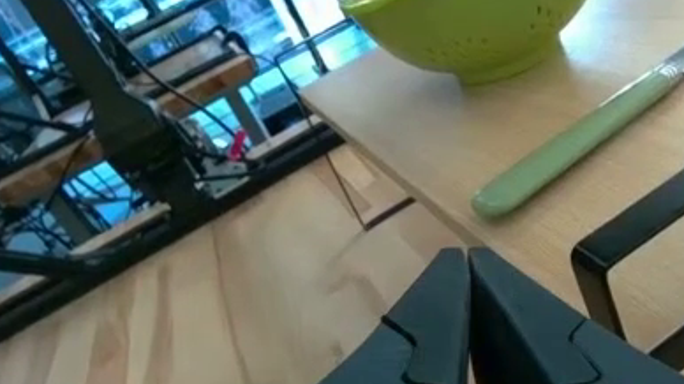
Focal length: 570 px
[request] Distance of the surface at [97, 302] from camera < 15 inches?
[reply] No
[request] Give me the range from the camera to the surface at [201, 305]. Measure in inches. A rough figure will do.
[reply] 23
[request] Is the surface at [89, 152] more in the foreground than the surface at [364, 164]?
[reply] No
